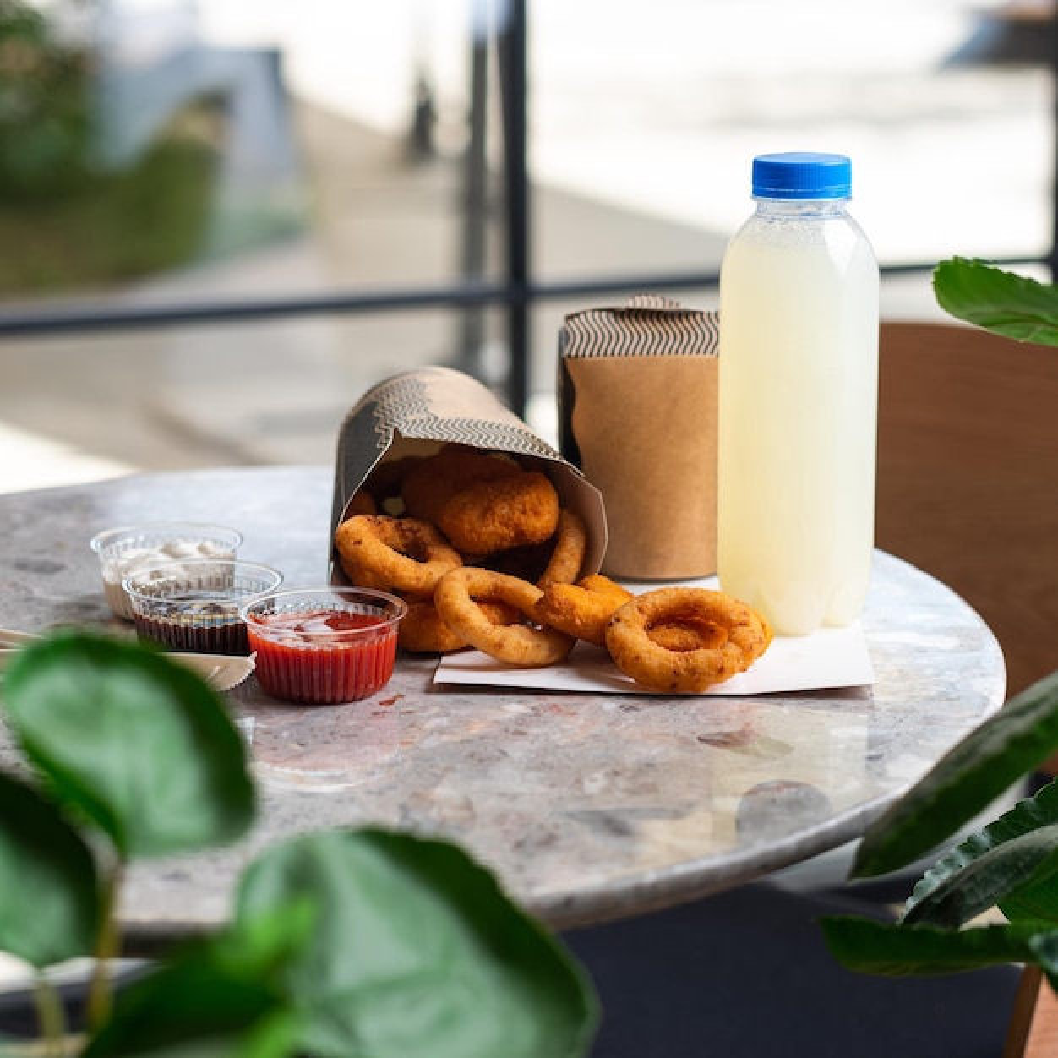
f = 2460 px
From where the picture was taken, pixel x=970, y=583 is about 145.1 cm away.
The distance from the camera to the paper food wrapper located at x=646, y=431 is 109.8 cm.
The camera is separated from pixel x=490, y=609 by 100.8 cm.
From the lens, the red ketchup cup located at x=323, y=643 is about 94.7 cm away.
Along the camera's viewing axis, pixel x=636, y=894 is 82.7 cm out.
